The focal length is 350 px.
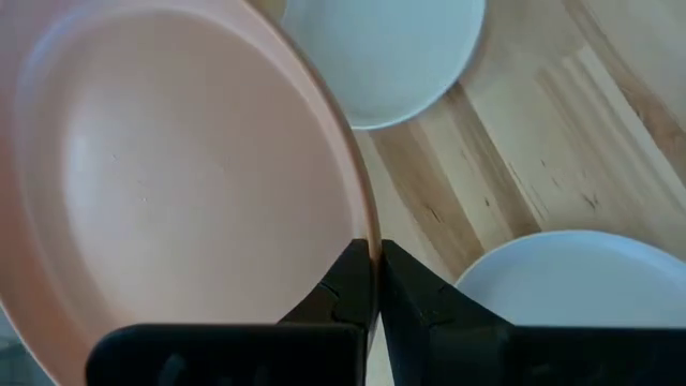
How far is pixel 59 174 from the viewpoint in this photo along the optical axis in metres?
0.155

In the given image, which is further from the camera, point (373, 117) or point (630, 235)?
point (373, 117)

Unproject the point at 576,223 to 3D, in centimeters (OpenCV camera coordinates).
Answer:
(16.9, 2.0, 25.1)

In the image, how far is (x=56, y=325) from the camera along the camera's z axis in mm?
163

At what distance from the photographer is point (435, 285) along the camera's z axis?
74 millimetres

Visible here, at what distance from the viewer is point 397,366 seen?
0.265 ft

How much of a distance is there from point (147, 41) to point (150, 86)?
0.016 metres

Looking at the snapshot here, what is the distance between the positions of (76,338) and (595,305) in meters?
0.318

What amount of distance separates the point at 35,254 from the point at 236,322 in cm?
11.0

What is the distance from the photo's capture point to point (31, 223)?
162 mm

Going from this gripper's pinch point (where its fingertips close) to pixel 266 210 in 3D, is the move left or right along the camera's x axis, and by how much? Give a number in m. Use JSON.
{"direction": "left", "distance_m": 0.038}

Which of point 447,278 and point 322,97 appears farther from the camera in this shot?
point 447,278

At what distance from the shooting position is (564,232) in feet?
0.813

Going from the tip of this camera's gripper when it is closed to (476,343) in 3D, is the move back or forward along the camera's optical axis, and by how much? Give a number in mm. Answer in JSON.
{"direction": "back", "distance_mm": 65}

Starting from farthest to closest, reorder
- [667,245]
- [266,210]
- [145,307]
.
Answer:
1. [667,245]
2. [145,307]
3. [266,210]

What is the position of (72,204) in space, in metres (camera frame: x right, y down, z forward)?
(-0.125, 0.004, 0.157)

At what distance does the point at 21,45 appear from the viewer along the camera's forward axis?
0.133 meters

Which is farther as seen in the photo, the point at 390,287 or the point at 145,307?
the point at 145,307

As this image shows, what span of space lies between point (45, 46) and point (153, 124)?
0.053 meters

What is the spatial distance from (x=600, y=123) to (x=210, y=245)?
0.883 ft

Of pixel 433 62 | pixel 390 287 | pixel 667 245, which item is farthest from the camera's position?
pixel 433 62

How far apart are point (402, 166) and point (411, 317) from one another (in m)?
0.247

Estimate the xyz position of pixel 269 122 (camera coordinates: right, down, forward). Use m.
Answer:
(-0.025, -0.024, 0.113)

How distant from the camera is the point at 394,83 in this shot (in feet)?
1.015

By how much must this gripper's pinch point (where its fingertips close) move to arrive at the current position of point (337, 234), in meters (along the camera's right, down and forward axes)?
(-0.013, -0.007, 0.003)

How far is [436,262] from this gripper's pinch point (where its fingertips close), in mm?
199

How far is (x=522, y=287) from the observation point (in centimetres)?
26.5
